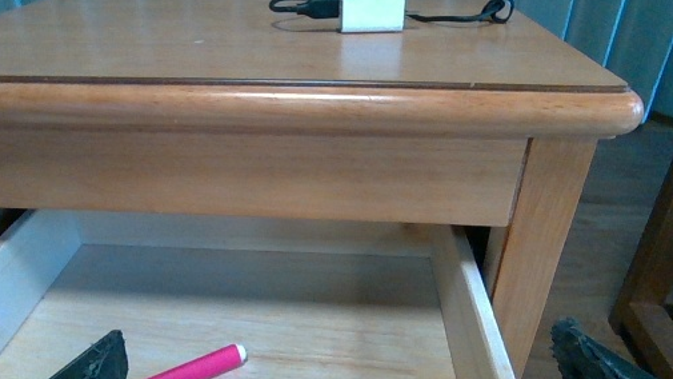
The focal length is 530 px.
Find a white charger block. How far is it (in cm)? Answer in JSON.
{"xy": [372, 2], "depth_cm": 38.5}
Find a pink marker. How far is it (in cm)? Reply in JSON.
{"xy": [229, 358], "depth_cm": 38.5}
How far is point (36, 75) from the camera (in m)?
0.307
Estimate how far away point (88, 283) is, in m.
0.477
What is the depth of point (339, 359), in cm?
39.9
